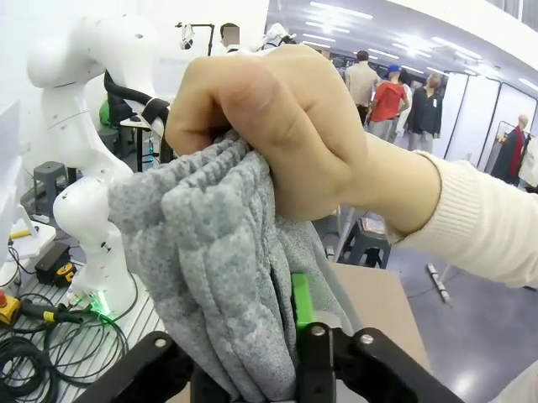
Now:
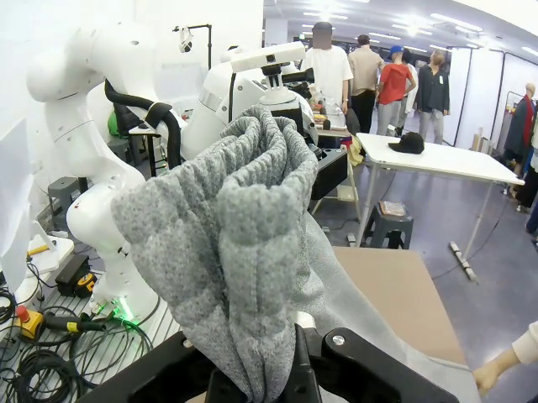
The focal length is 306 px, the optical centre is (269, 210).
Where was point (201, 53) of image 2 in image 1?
[200, 52]
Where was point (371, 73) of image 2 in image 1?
[366, 89]
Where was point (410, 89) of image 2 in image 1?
[403, 109]
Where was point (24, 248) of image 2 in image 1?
[7, 231]
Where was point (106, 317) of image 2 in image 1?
[83, 310]
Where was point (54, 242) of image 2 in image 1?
[36, 228]
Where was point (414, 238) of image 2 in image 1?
[392, 257]
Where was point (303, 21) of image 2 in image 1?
[304, 30]
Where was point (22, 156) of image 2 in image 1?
[13, 138]
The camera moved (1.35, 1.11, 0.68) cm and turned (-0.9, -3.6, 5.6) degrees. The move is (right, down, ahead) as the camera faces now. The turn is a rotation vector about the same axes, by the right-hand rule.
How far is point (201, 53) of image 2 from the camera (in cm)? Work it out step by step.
Match in image 1: (200, 52)
Lens distortion: too large to triangulate
Estimated depth ≈ 227.5 cm
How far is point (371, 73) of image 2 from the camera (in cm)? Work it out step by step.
Match in image 1: (366, 89)
Lens distortion: too large to triangulate
Estimated depth ≈ 357.1 cm
